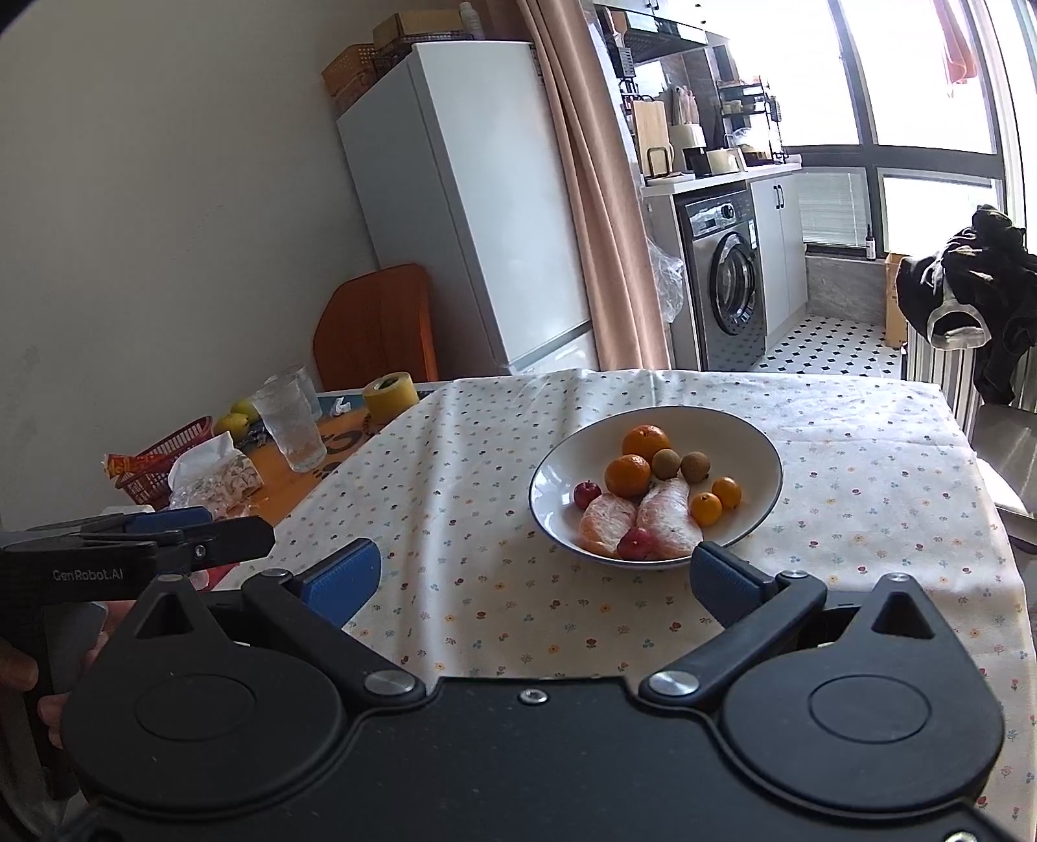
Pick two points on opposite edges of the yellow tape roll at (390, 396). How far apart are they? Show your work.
Physical size ≈ 7.5 cm
Edges: (367, 407), (414, 388)
Size in the image = √((414 − 367)² + (407 − 388)²) = 51 px
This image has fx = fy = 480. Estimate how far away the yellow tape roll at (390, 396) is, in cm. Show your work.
Depth = focal length × physical size ÷ size in the image = 480 × 7.5 ÷ 51 = 70.6 cm
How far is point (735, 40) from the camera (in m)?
1.855
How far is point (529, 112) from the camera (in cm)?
106.6
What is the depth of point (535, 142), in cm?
110.3
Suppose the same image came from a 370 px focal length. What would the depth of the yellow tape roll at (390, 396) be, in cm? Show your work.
Depth = focal length × physical size ÷ size in the image = 370 × 7.5 ÷ 51 = 54.4 cm
